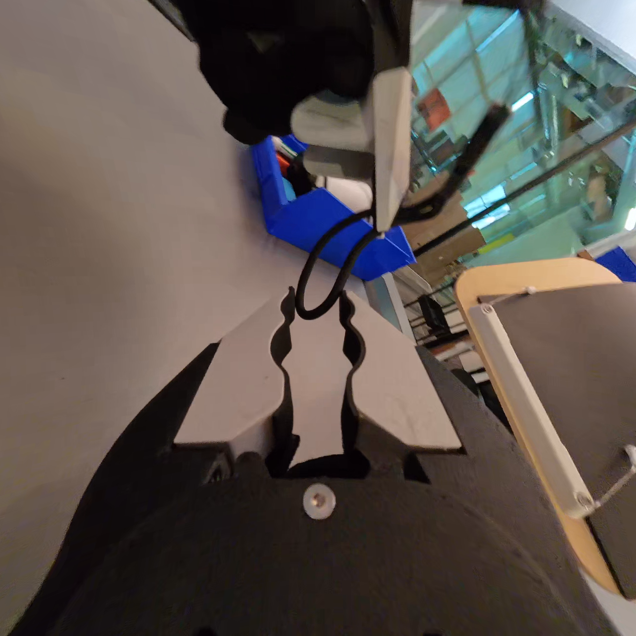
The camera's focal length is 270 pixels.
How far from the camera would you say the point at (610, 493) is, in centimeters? 24.0 cm.
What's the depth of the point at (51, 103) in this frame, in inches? 8.5 in.
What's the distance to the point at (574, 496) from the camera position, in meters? 0.228 m.
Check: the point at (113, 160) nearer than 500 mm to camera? Yes.
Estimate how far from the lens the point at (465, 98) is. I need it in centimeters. 444.8 cm.
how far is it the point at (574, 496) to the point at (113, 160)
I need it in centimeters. 49.4 cm.
